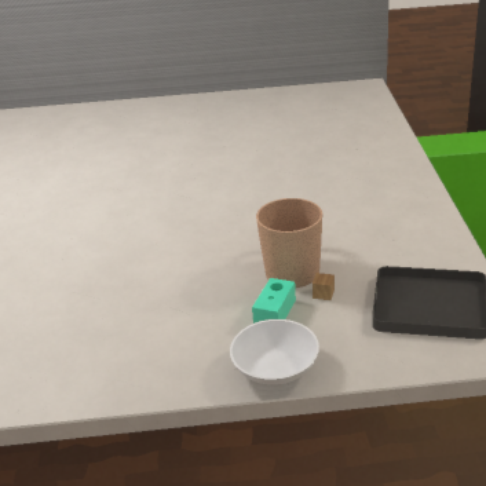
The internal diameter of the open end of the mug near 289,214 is 3.5 inches.
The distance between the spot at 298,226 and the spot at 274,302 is 6.2 inches.
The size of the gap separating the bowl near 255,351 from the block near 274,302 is 0.5 inches.
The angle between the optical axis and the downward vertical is 57°.
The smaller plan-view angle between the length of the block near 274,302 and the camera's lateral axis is 67°.
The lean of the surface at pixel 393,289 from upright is 90°.
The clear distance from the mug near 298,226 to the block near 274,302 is 0.8 inches.
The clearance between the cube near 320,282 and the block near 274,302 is 0.9 inches.
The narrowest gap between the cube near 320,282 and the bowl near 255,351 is 3.5 inches.
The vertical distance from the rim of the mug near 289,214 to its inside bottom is 3.9 inches.
